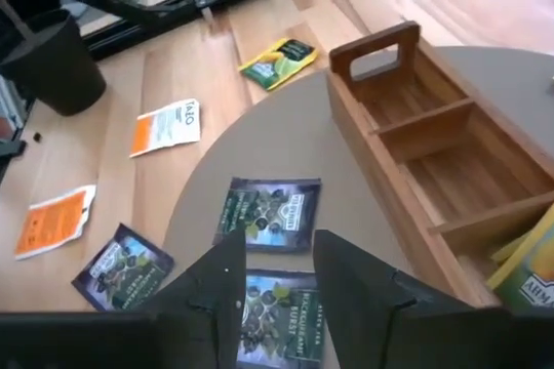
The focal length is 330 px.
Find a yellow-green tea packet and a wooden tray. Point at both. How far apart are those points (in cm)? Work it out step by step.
Yellow-green tea packet: pixel (289, 55), depth ≈ 37.4 cm
Wooden tray: pixel (467, 182), depth ≈ 22.2 cm
Difference across the image ≈ 17.7 cm
Depth difference = 37.4 - 22.2 = 15.2 cm
Straight-line distance = √(difference across the image² + depth difference²) = √(17.7² + 15.2²) = 23.3 cm
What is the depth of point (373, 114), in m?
0.281
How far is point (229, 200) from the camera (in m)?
0.280
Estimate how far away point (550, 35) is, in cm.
28.4
